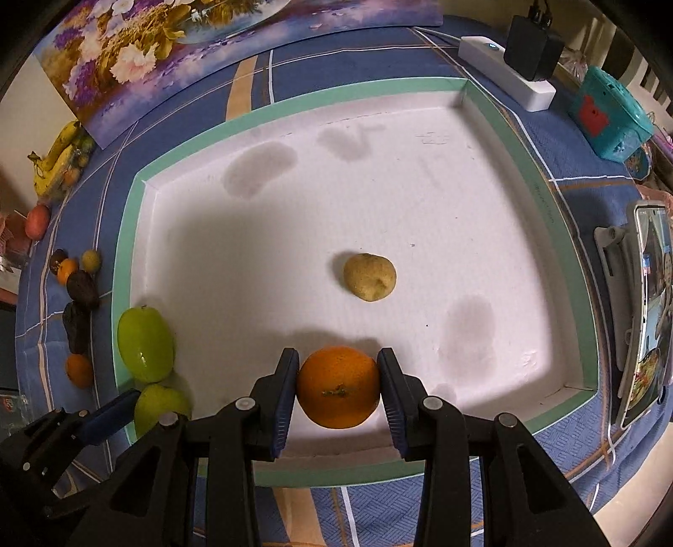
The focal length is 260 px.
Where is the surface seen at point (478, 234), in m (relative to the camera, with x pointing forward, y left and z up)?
(0.133, -0.084, 0.032)

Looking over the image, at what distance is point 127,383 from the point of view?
0.13 m

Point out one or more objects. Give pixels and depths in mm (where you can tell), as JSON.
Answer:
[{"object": "orange", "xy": [338, 386], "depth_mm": 100}, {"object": "small yellow-brown fruit", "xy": [370, 277], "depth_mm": 118}, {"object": "power strip", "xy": [504, 71]}]

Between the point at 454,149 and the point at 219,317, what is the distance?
19.3 cm

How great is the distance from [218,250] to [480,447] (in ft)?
0.57

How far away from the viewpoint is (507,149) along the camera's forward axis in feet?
0.42

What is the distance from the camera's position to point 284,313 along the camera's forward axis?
0.14m

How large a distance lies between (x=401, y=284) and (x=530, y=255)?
0.09m

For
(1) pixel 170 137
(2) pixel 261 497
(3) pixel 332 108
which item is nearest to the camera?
(2) pixel 261 497

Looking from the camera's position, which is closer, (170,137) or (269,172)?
(269,172)

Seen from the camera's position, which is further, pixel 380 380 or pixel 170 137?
pixel 170 137

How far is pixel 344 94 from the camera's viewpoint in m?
0.15

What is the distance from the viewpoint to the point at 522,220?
0.424ft

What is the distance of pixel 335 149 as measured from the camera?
16.1 centimetres

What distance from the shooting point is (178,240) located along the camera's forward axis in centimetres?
16.7

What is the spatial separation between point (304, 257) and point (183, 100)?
304 mm

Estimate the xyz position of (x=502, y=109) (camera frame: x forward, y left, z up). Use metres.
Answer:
(0.147, -0.144, 0.154)

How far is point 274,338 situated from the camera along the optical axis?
13.9 centimetres
